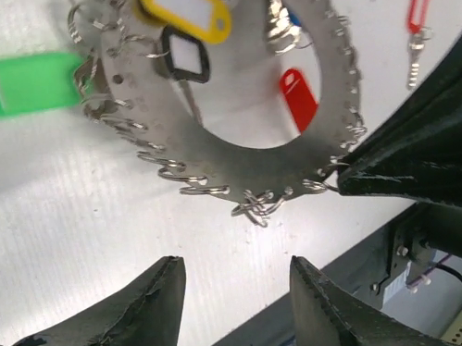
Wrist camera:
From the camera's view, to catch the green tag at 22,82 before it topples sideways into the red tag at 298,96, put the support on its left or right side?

Right

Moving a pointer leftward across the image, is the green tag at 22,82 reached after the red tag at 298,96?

Yes

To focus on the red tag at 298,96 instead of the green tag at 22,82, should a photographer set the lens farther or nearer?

Farther

